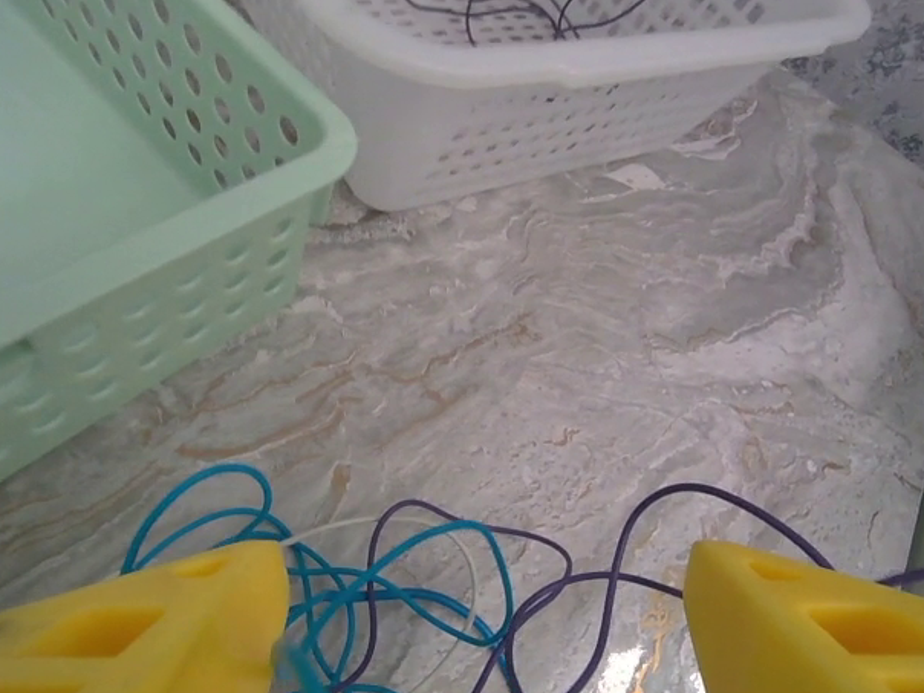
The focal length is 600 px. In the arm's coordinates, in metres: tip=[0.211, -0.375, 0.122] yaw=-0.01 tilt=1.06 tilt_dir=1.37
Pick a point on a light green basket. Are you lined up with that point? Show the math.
Light green basket: at (127, 158)
Going straight down, the gripper lands at: (377, 652)
Gap right in the picture ~ -0.114 m
Gap up in the picture ~ 0.165 m
Picture right, in the arm's axes = (cos(yaw), sin(yaw)) = (cos(-0.01), sin(-0.01)) = (1.000, -0.010)
Picture up, in the arm's axes = (-sin(yaw), cos(yaw)) = (0.010, 1.000)
Move = gap right * picture right + gap up * picture up = -0.114 * (1.000, -0.010) + 0.165 * (0.010, 1.000) = (-0.112, 0.166) m
New position = tip + move = (0.211, -0.375) + (-0.112, 0.166) = (0.099, -0.209) m
Distance to move = sqrt((-0.112)**2 + 0.166**2) = 0.200 m
Lined up (within 0.02 m)? 0.200 >= 0.02, so no
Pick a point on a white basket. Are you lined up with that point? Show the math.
White basket: at (455, 118)
Going straight down, the gripper lands at: (377, 652)
Gap right in the picture ~ -0.001 m
Gap up in the picture ~ 0.144 m
Picture right, in the arm's axes = (cos(yaw), sin(yaw)) = (cos(-0.01), sin(-0.01)) = (1.000, -0.010)
Picture up, in the arm's axes = (-sin(yaw), cos(yaw)) = (0.010, 1.000)
Move = gap right * picture right + gap up * picture up = -0.001 * (1.000, -0.010) + 0.144 * (0.010, 1.000) = (0.000, 0.144) m
New position = tip + move = (0.211, -0.375) + (0.000, 0.144) = (0.211, -0.231) m
Distance to move = sqrt(0.000**2 + 0.144**2) = 0.144 m
Lined up (within 0.02 m)? 0.144 >= 0.02, so no
